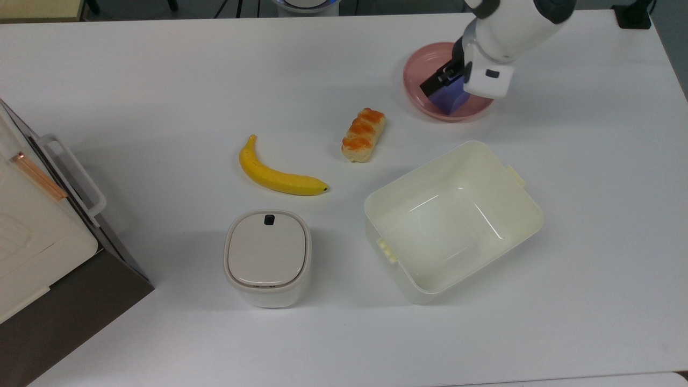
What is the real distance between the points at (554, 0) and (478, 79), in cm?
16.0
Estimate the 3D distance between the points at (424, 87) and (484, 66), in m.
0.155
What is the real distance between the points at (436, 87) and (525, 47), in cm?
19.3
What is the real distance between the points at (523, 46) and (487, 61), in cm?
7.0
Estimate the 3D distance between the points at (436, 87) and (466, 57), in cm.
10.1
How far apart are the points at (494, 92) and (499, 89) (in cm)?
0.8
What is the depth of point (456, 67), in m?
0.801
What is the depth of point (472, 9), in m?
0.670
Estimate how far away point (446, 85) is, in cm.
85.5
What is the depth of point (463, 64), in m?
0.780
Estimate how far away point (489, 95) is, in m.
0.738
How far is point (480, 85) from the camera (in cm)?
72.4
